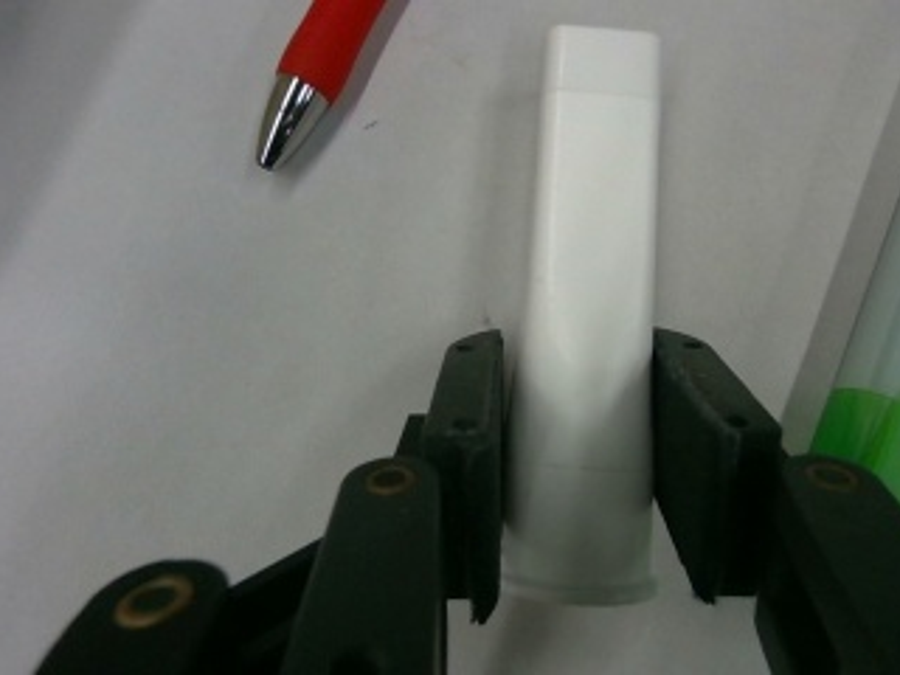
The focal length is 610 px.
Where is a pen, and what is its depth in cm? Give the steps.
Location: (327, 43)
Endpoints: (280, 62), (337, 91)
Apparent size = sqrt((337 - 280)^2 + (91 - 62)^2) = 64 px
Actual size: about 1.1 cm
Distance from the camera = focal length * actual size / apparent size = 610 * 1.1 / 64 = 10.5 cm
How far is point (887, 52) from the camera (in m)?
0.121
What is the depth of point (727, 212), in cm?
11.7
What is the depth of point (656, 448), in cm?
8.5
